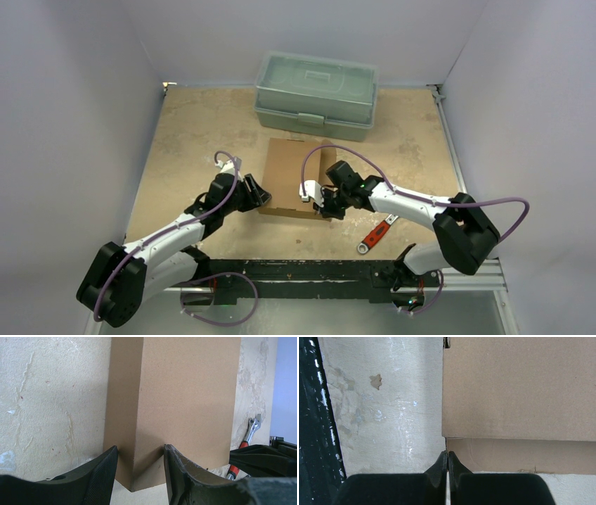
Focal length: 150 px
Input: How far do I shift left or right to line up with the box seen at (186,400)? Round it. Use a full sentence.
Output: The lateral offset of the box seen at (186,400) from the gripper fingertips is 5 cm to the right.
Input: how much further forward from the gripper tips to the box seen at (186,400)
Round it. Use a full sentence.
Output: The along-axis distance from the fingertips to the box seen at (186,400) works out to 4 cm.
